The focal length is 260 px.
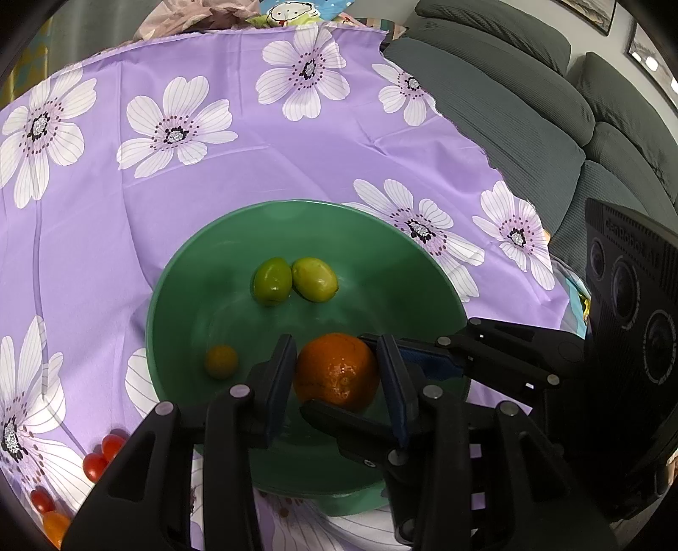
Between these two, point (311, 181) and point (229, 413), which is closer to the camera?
point (229, 413)

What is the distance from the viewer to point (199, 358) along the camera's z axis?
165 millimetres

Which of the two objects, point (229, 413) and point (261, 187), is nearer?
point (229, 413)

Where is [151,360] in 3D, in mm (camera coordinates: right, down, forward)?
(-97, 43, 102)

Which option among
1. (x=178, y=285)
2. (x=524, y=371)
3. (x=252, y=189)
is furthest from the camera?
(x=252, y=189)

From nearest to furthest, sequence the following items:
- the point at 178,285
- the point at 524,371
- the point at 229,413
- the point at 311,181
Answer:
the point at 229,413 < the point at 524,371 < the point at 178,285 < the point at 311,181

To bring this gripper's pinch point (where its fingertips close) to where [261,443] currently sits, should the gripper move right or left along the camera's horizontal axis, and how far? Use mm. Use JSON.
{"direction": "left", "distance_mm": 24}

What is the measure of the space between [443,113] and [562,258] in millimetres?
506

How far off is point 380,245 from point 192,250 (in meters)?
0.151

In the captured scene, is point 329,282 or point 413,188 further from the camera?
point 413,188

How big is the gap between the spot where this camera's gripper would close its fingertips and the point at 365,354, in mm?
19

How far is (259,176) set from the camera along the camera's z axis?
33.9 cm

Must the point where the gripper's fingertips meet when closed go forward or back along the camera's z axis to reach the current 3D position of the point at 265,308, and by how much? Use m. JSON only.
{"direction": "forward", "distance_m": 0.091}

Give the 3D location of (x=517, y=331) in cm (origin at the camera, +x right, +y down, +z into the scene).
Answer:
(10.2, 3.1, 12.2)

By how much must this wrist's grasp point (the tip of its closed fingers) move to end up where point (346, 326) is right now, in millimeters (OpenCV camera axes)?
(6, 10, 102)

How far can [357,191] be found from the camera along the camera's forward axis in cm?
38.9

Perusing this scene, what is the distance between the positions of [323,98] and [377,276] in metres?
0.502

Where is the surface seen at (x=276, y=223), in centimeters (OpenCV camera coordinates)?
(-5.2, -4.5, 20.9)

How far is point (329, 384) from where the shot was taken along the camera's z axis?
4.08 inches

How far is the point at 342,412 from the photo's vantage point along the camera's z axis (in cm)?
9.2

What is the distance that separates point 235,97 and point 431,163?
0.447m

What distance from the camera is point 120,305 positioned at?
0.163 metres

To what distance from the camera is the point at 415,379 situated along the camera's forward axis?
0.285 ft

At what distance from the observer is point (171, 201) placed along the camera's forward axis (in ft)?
0.871

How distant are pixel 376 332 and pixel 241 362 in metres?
0.121

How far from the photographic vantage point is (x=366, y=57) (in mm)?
489

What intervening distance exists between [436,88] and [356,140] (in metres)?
0.280
